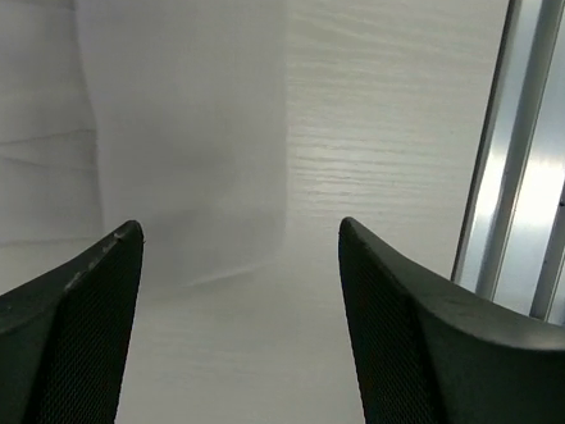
Operator: From the tips of the fingers, how far forward along the approach axis is the plain white cloth t-shirt @ column 171, row 50?
Robot: 84 millimetres.
Operator: State whether the plain white cloth t-shirt @ column 171, row 50 appears left or right of the gripper.
Robot: Left.
